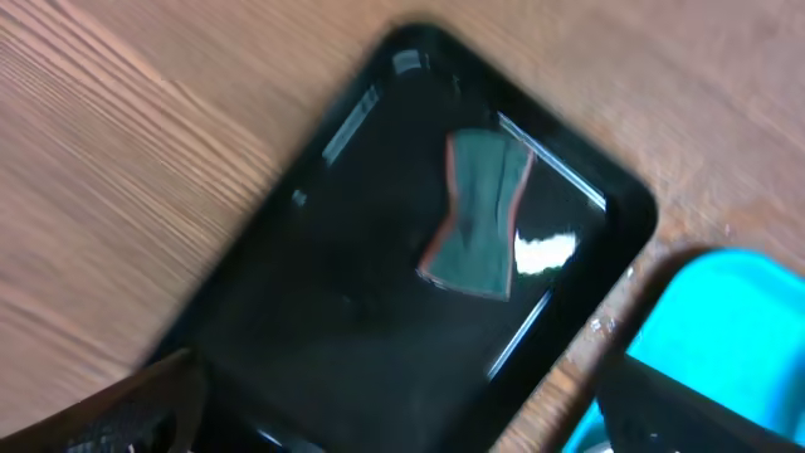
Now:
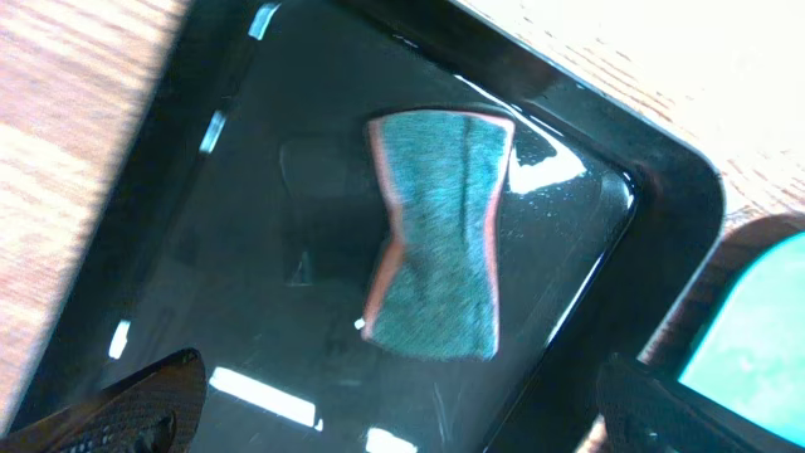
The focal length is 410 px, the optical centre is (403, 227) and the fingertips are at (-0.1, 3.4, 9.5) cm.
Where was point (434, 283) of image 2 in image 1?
[475, 239]
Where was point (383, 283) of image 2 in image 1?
[440, 239]
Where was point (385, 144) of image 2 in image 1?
[456, 148]
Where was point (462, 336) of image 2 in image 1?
[488, 279]
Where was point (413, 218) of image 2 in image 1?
[466, 197]
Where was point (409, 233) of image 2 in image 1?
[462, 207]
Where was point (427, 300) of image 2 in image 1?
[469, 249]
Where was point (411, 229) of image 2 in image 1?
[464, 204]
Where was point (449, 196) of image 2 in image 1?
[491, 187]
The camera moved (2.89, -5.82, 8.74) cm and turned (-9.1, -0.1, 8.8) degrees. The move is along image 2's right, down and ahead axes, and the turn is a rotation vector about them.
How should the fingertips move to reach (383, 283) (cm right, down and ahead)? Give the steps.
Same point in image 1: (440, 239)
Lens distortion: small
With the camera's turn undone = (440, 239) rotated by (9.1, 0.1, -8.8) degrees = (437, 168)
Parallax in y = 168 - 283 = -115 px
Pixels from centre = 168 - 227 = -59 px
Depth = (focal length * move down - pixels from centre * move ahead) / parallax = (410 * (-5.82) - (-59) * 8.74) / (-115) = (-2386.2 - (-515.66)) / (-115) = -1870.54 / (-115) = 16.3 cm
Right of the camera = (x - centre x) * depth / focal length = (383 - 403) * 16.3 / 410 = -0.8 cm
Down from the camera = (y - centre y) * depth / focal length = (283 - 227) * 16.3 / 410 = 2.2 cm
Offset = (right, down, depth) - fingertips = (-0.8, 2.2, 16.3) - (-0.1, 3.4, 9.5) = (-0.7, -1.2, 6.8) cm
Between the fingers? no
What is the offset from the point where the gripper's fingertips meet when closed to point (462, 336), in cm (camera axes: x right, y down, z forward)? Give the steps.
Same point in image 1: (488, 279)
Lens distortion: small
With the camera's turn undone = (488, 279) rotated by (9.1, 0.1, -8.8) degrees = (490, 200)
Parallax in y = 200 - 336 = -136 px
Pixels from centre = 200 - 227 = -27 px
Depth = (focal length * move down - pixels from centre * move ahead) / parallax = (410 * (-5.82) - (-27) * 8.74) / (-136) = (-2386.2 - (-235.98)) / (-136) = -2150.22 / (-136) = 15.8 cm
Right of the camera = (x - centre x) * depth / focal length = (462 - 403) * 15.8 / 410 = 2.3 cm
Down from the camera = (y - centre y) * depth / focal length = (336 - 227) * 15.8 / 410 = 4.2 cm
Offset = (right, down, depth) - fingertips = (2.3, 4.2, 15.8) - (-0.1, 3.4, 9.5) = (2.4, 0.8, 6.3) cm
Between the fingers? no
